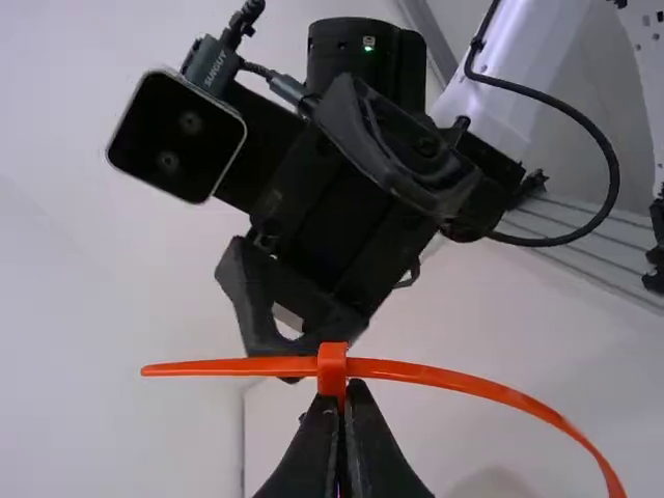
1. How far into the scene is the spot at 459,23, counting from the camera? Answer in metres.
0.781 m
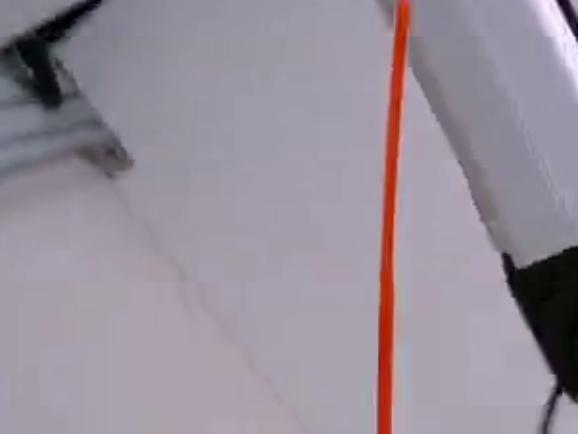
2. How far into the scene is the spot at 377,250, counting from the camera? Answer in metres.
0.851 m
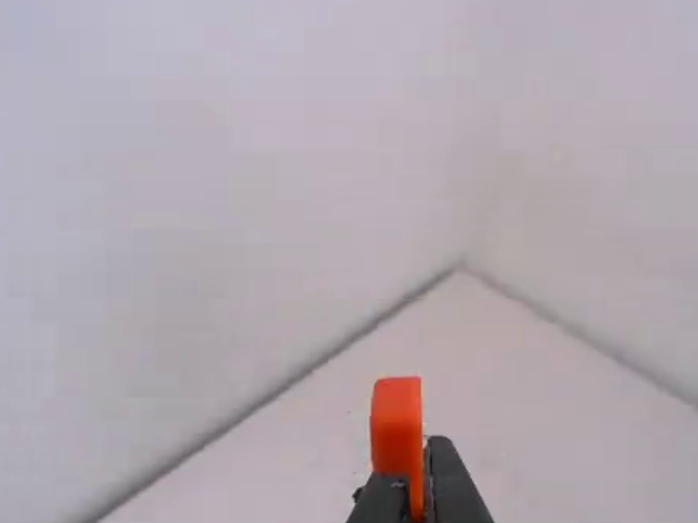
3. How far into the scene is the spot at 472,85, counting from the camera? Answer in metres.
0.768 m
